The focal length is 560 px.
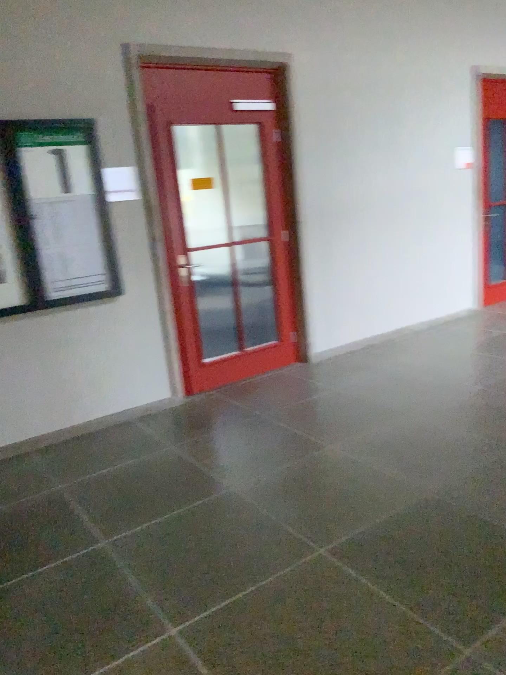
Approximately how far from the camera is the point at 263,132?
14.5ft

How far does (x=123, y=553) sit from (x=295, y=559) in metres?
0.73

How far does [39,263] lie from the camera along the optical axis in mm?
3512

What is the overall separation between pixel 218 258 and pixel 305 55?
1.78 metres

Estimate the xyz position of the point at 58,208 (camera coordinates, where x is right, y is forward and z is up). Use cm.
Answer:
(-122, 354, 77)

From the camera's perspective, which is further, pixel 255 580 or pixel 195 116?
pixel 195 116

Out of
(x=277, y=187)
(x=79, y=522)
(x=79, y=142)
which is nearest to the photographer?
(x=79, y=522)

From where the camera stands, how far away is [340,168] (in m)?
4.86

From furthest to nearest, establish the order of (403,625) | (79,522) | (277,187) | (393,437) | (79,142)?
1. (277,187)
2. (79,142)
3. (393,437)
4. (79,522)
5. (403,625)

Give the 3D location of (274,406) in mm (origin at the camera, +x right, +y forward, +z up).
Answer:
(156, 3924, -531)

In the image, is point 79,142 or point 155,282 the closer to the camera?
point 79,142

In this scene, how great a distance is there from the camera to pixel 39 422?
3660mm

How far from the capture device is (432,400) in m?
3.70

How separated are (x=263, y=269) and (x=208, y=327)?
2.32ft

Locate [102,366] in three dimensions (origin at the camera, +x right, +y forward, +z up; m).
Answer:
(-1.03, 3.87, -0.25)

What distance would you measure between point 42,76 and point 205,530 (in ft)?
9.14

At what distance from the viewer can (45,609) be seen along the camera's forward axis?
6.91 feet

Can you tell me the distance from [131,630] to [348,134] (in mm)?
4175

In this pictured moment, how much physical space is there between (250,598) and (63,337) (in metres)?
2.24

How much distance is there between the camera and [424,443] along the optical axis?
3.13m

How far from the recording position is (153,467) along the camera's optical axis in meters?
3.17

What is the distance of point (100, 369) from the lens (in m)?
3.86

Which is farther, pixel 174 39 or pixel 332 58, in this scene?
pixel 332 58
